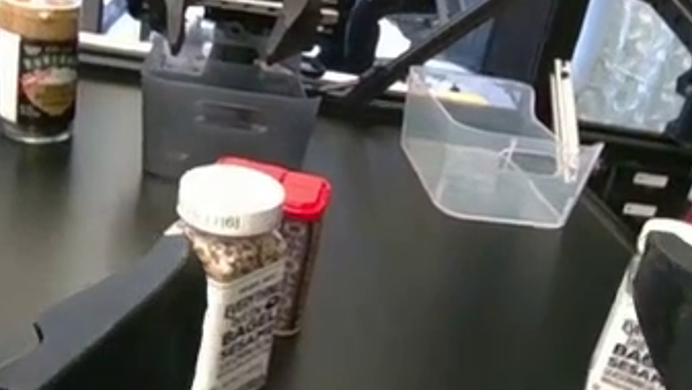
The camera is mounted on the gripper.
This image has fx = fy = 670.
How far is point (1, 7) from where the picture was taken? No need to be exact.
Its depth is about 19 in.
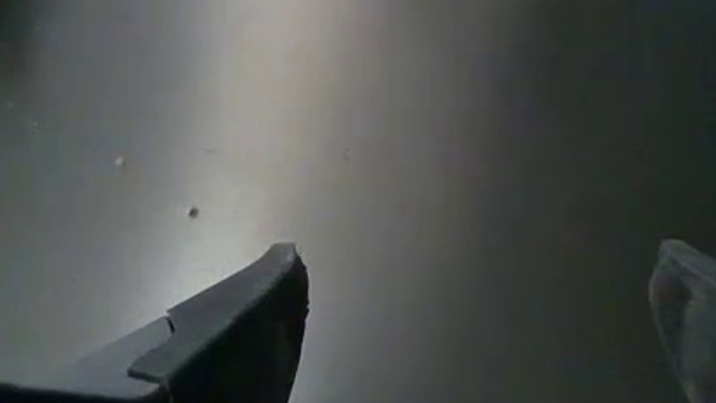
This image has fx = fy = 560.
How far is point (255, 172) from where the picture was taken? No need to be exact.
Its depth is about 11 in.
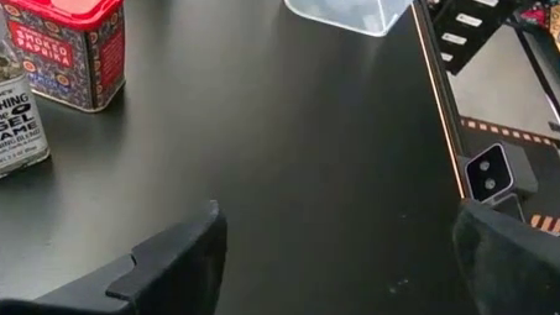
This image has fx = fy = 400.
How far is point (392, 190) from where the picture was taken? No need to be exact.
Its depth is about 13 in.
